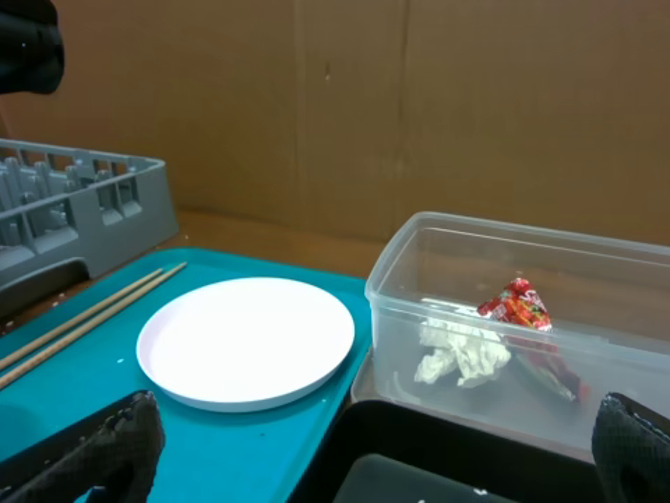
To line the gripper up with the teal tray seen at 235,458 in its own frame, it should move 0.096 meters to the left and 0.183 meters down.
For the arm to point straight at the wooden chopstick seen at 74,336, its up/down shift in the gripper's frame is 0.170 meters down.
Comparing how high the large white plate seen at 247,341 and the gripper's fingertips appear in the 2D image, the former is higher.
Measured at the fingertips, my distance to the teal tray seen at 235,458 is 0.253 meters.
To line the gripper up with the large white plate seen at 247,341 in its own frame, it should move 0.119 meters to the left and 0.178 meters down.
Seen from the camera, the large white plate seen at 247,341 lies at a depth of 0.416 meters.
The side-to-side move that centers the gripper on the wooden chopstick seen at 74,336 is 0.276 meters to the left.
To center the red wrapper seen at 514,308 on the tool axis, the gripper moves 0.127 meters to the right and 0.154 meters down.
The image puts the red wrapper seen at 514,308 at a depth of 0.423 meters.
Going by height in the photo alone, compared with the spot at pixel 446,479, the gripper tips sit higher.
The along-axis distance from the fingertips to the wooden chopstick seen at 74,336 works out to 0.265 meters.
